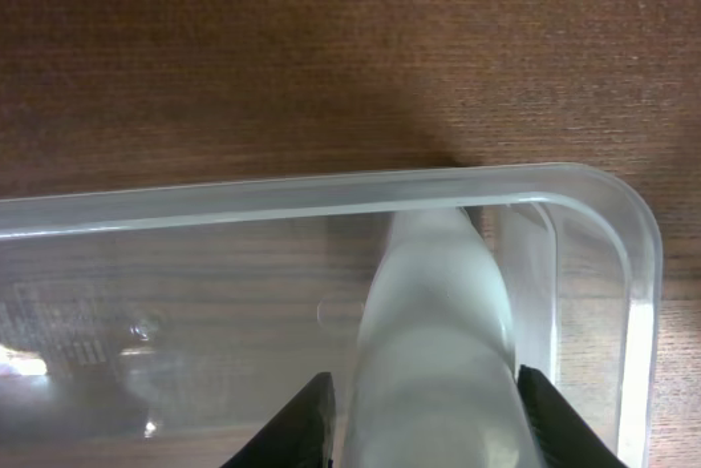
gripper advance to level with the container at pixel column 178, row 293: 0.08 m
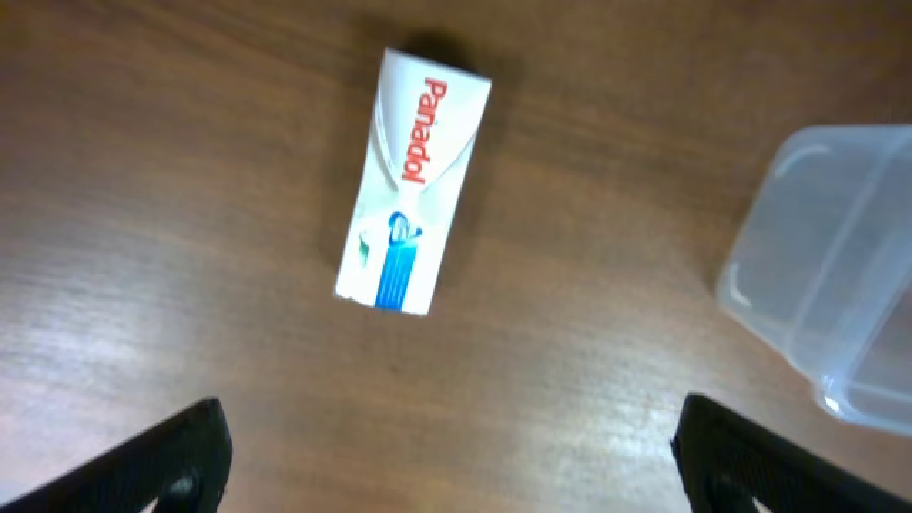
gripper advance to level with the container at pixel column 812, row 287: 0.11 m
